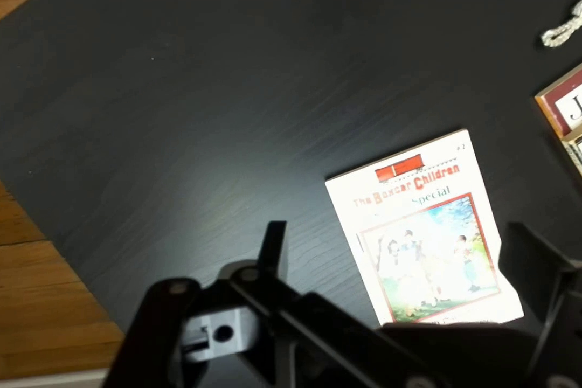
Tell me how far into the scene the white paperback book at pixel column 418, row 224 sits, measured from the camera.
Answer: 37.9 centimetres.
